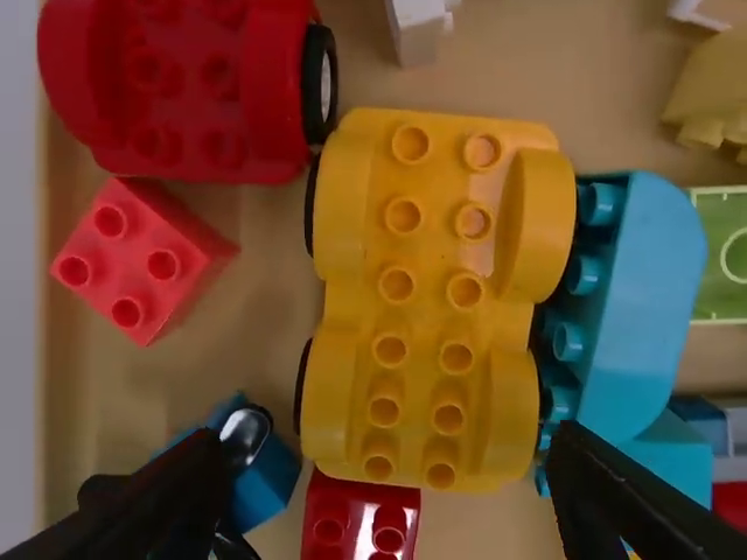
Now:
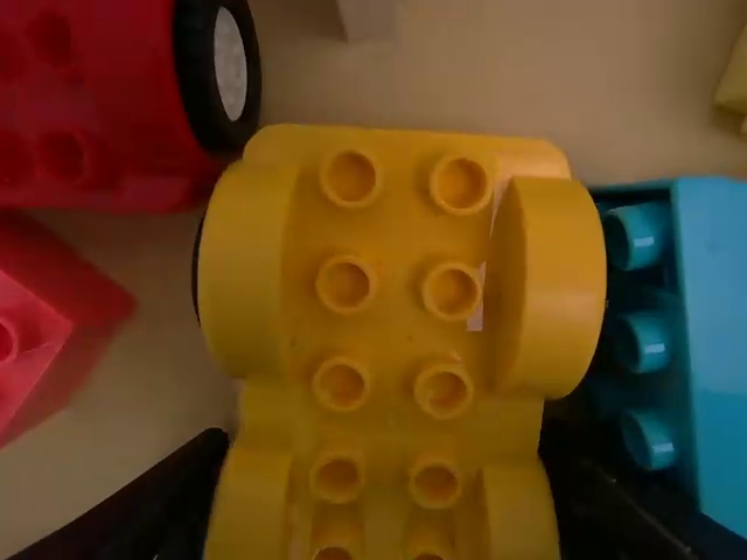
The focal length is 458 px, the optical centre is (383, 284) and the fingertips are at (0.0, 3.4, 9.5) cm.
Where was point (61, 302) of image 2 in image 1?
[199, 244]
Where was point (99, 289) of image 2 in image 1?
[216, 239]
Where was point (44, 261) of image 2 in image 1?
[183, 216]
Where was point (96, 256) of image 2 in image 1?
[212, 219]
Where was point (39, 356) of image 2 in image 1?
[185, 279]
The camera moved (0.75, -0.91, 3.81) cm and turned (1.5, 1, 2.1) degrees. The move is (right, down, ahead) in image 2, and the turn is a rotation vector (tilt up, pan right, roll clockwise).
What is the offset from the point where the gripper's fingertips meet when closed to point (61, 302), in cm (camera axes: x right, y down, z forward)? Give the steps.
Match in image 1: (199, 244)
Lens distortion: small
Without the rotation = (199, 244) rotated by (-1.5, -1, -2.1) degrees = (189, 263)
Parallax in x = 189 - 61 = 128 px
Pixels from centre = 189 - 383 = -194 px
Depth = (focal length * move right - pixels from centre * move ahead) / parallax = (458 * 0.75 - (-194) * 3.81) / 128 = (343.5 - (-739.14)) / 128 = 1082.64 / 128 = 8.5 cm
Right of the camera = (x - centre x) * depth / focal length = (61 - 383) * 8.5 / 458 = -6.0 cm
Down from the camera = (y - centre y) * depth / focal length = (302 - 284) * 8.5 / 458 = 0.3 cm
Offset = (right, down, depth) - fingertips = (-6.0, 0.3, 8.5) - (0.0, 3.4, 9.5) = (-6.0, -3.1, -1.0) cm
Between the fingers? no
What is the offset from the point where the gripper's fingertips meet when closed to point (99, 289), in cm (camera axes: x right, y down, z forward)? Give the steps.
Match in image 1: (216, 239)
Lens distortion: small
Without the rotation = (216, 239) rotated by (-1.5, -1, -2.1) degrees = (206, 257)
Parallax in x = 206 - 99 = 107 px
Pixels from centre = 206 - 383 = -177 px
Depth = (focal length * move right - pixels from centre * move ahead) / parallax = (458 * 0.75 - (-177) * 3.81) / 107 = (343.5 - (-674.37)) / 107 = 1017.87 / 107 = 9.5 cm
Right of the camera = (x - centre x) * depth / focal length = (99 - 383) * 9.5 / 458 = -5.9 cm
Down from the camera = (y - centre y) * depth / focal length = (289 - 284) * 9.5 / 458 = 0.1 cm
Offset = (right, down, depth) - fingertips = (-5.9, 0.1, 9.5) - (0.0, 3.4, 9.5) = (-5.9, -3.3, 0.0) cm
Between the fingers? no
